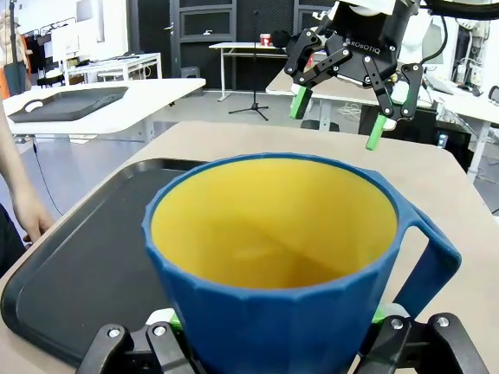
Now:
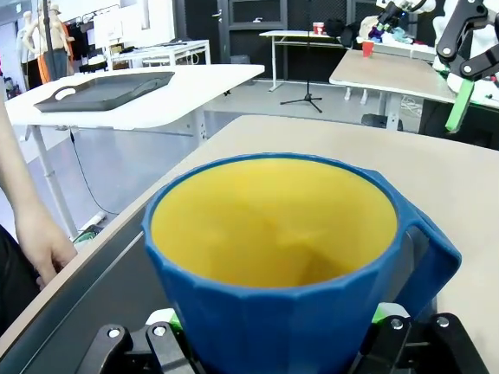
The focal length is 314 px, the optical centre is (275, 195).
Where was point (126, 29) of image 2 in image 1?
[82, 43]
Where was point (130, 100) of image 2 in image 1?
[92, 112]
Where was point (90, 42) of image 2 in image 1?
[47, 55]
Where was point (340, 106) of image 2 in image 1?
[285, 113]
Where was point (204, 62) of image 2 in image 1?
[155, 74]
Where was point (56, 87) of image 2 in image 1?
[25, 100]
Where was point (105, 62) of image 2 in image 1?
[62, 76]
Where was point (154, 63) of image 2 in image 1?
[108, 76]
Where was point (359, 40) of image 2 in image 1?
hidden
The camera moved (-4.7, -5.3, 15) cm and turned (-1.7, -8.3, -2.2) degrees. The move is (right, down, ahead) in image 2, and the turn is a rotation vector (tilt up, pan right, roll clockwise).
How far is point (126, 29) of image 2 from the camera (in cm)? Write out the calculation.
In image 1: (82, 43)
Lens distortion: too large to triangulate
Depth ≈ 298.5 cm
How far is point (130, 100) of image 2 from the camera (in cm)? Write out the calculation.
In image 1: (92, 112)
Lens distortion: too large to triangulate
Depth ≈ 69.4 cm
